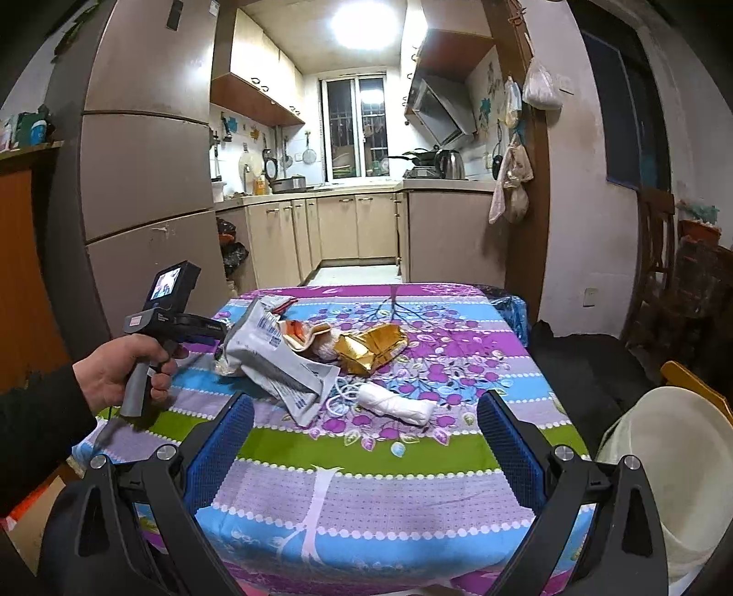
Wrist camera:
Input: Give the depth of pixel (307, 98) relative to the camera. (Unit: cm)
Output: roughly 253.0 cm
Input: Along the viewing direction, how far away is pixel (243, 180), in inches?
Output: roughly 82.0 in
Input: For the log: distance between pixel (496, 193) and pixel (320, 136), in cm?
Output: roughly 253.4 cm
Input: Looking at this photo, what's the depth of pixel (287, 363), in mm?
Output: roughly 271 mm
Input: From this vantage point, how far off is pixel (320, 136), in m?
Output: roughly 2.739 m
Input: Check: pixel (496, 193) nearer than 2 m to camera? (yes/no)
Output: yes
